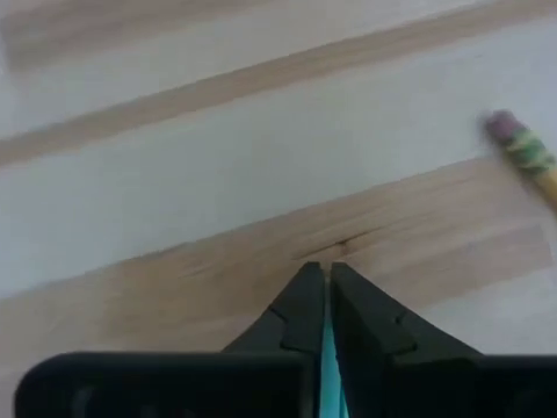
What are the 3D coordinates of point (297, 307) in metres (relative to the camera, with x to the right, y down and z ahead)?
(0.004, 0.020, 0.075)

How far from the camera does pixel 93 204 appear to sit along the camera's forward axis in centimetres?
10.5

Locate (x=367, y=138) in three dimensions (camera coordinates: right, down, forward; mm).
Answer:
(25, -20, 104)

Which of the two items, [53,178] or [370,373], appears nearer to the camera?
[370,373]

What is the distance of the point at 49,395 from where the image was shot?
3.7 cm

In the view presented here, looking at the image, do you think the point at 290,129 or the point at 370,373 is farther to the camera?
the point at 290,129

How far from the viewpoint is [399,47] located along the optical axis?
0.340 feet

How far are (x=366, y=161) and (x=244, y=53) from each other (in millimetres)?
45

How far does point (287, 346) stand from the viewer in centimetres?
6.0

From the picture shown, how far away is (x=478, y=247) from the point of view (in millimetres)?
106

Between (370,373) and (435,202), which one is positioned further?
(435,202)

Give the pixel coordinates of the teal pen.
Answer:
(326,355)

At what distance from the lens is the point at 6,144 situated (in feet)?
0.342

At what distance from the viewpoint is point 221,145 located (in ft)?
0.342

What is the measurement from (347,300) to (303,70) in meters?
0.063

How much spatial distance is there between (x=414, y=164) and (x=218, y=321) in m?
0.070

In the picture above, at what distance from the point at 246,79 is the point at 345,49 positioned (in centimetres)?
2.8

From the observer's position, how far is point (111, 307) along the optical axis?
0.106 m
